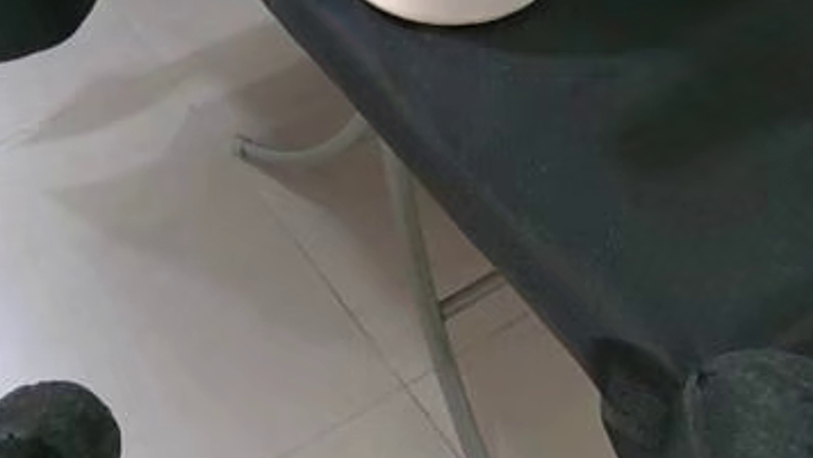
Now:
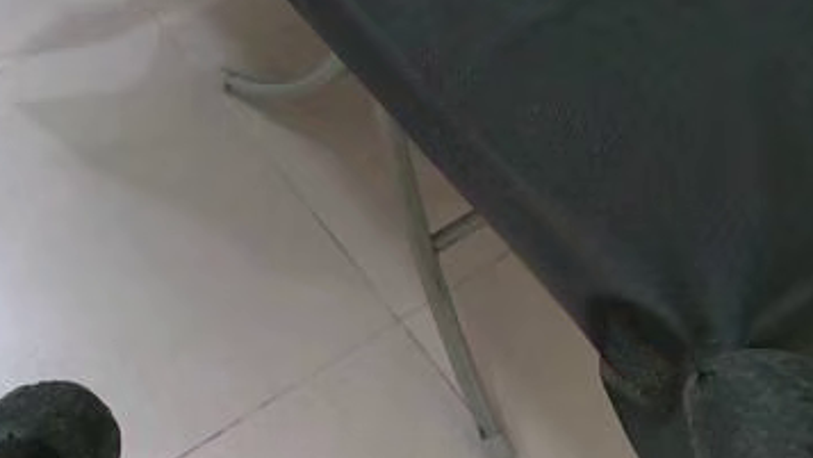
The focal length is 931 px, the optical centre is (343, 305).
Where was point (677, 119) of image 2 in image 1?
[679, 187]
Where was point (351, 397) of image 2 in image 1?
out of view
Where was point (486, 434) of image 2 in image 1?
out of view
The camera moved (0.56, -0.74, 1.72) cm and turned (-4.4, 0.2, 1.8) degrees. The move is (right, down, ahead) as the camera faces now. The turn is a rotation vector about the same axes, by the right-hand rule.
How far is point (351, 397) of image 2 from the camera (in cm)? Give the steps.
In image 1: out of view, so can't triangulate
Depth ≈ 93.3 cm
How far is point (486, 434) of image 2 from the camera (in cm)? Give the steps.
In image 1: out of view, so can't triangulate
Depth ≈ 88.0 cm
